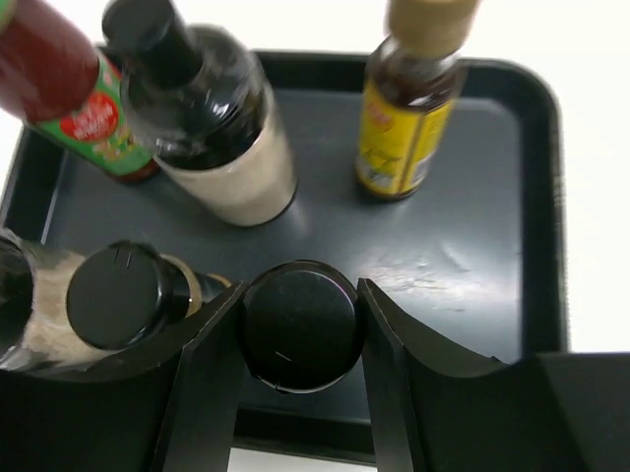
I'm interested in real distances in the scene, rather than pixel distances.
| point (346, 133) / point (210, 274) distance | 13.0 centimetres |
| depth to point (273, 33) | 28.3 centimetres |
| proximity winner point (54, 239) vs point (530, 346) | point (530, 346) |
